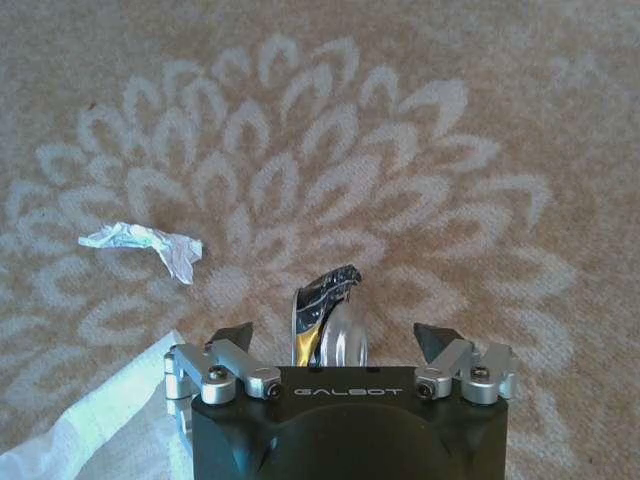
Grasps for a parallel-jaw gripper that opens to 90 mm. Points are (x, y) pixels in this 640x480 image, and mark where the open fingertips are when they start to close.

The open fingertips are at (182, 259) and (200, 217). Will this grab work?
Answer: No

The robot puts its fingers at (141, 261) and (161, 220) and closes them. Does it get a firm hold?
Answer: Yes

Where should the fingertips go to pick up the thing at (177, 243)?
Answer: [[140, 264], [163, 218]]

